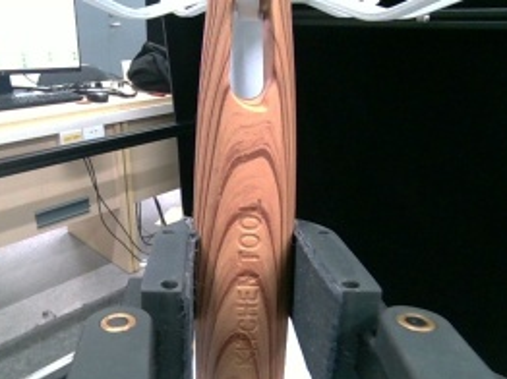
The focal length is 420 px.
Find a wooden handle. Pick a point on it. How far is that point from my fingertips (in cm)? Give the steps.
Where the fingertips would meet: pixel (235, 260), depth ≈ 11.4 cm
Wooden handle: pixel (246, 126), depth ≈ 9.3 cm
Forward = object depth - fingertip depth = 9.3 - 11.4 = -2.1 cm
Right of the fingertips ≈ 0.1 cm
Down from the fingertips ≈ -3.1 cm
Straight-line distance = sqrt(forward^2 + right^2 + down^2) = sqrt((-2.1)^2 + 0.1^2 + (-3.1)^2) = 3.7 cm
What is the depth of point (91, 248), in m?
2.01
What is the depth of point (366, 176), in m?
1.09
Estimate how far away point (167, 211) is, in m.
2.02
